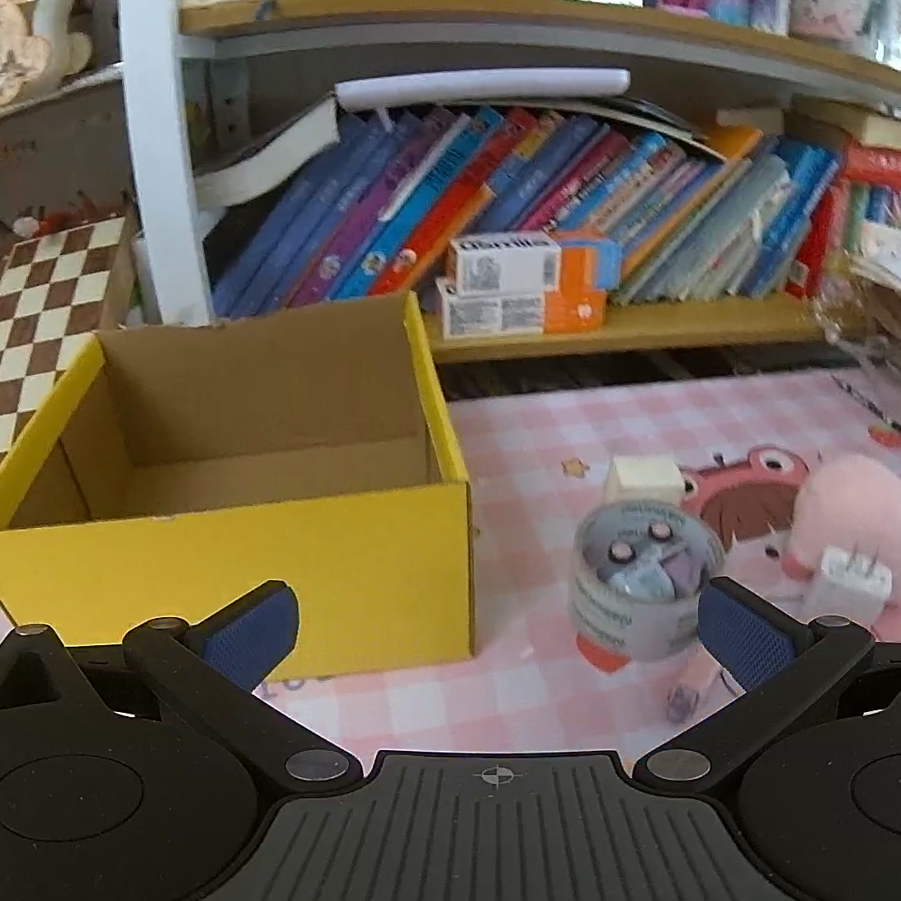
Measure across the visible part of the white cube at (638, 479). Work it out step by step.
Physical span ≈ 4.8 cm
Endpoints: (605, 478), (684, 481)
Span in the image = √((684 − 605)² + (481 − 478)²) = 79 px
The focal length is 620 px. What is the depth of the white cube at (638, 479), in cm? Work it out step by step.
Distance from the camera = focal length × physical span ÷ span in the image = 620 × 4.8 ÷ 79 = 37.7 cm
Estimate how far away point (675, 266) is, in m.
0.590
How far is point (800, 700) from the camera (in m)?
0.069
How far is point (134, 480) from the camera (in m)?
0.414
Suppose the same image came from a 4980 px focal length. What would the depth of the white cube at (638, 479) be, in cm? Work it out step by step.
Distance from the camera = focal length × physical span ÷ span in the image = 4980 × 4.8 ÷ 79 = 302.6 cm
